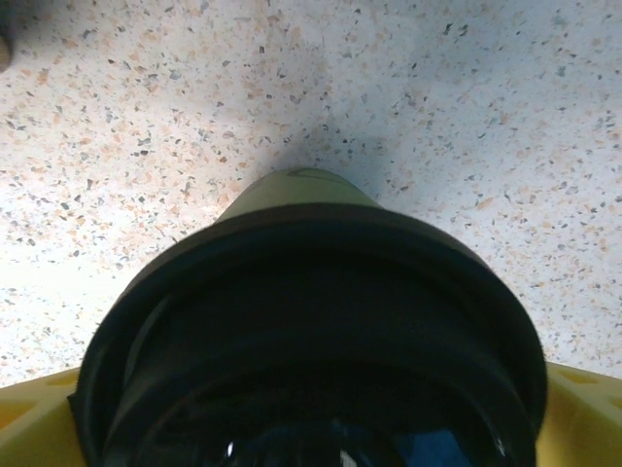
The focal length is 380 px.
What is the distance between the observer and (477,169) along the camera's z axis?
0.168 metres

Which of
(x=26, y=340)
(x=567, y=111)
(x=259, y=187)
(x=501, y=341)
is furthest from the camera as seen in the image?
(x=26, y=340)

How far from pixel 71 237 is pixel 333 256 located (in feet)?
0.508

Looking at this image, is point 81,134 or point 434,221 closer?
point 81,134

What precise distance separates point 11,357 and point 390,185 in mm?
205

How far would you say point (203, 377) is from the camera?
5.1cm

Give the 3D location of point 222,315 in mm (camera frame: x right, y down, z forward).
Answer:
(-13, 11, 55)

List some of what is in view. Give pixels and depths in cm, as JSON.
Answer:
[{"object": "black lid", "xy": [311, 350], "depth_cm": 5.0}]

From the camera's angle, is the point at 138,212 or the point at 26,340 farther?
the point at 26,340

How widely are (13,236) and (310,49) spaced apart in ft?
0.497

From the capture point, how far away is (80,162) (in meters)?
0.157

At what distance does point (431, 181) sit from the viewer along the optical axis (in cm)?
16.9

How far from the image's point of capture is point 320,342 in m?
0.050

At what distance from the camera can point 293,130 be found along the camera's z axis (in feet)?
0.516

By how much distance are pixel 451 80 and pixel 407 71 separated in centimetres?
1.9

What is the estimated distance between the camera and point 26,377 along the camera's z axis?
19.4 cm

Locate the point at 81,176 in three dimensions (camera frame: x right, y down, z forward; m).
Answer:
(-0.097, -0.026, 0.159)

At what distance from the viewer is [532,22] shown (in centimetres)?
14.8
